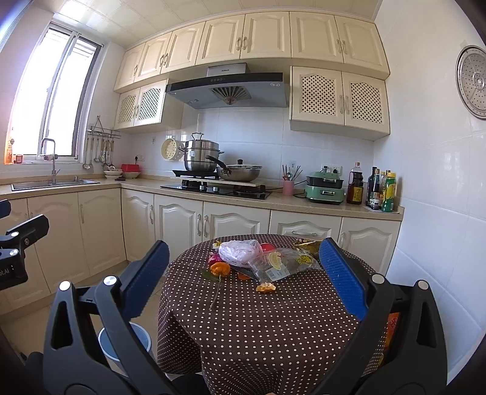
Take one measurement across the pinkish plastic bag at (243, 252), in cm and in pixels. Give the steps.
Physical size ≈ 10.9 cm
Endpoints: (218, 253), (262, 252)
Apparent size = √((262 - 218)² + (253 - 252)²) = 44 px
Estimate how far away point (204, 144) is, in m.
1.390
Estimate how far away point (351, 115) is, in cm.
108.8
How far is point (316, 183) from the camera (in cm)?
109.3
